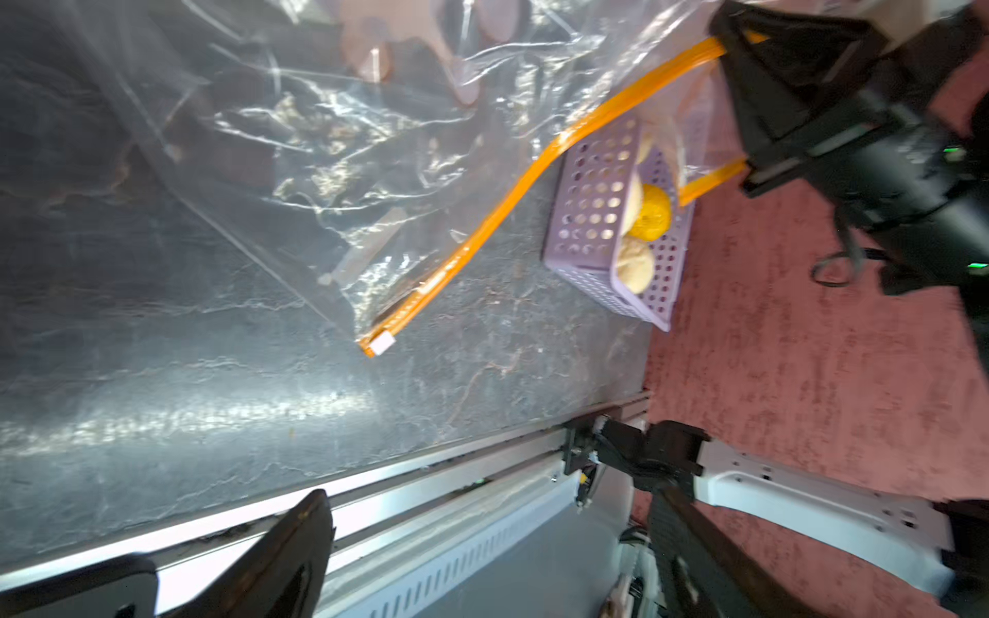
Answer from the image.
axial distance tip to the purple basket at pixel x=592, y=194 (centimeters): 29.3
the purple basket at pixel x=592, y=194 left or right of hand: right
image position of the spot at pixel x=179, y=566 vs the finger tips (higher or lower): lower
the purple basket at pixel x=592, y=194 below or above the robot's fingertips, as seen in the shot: above
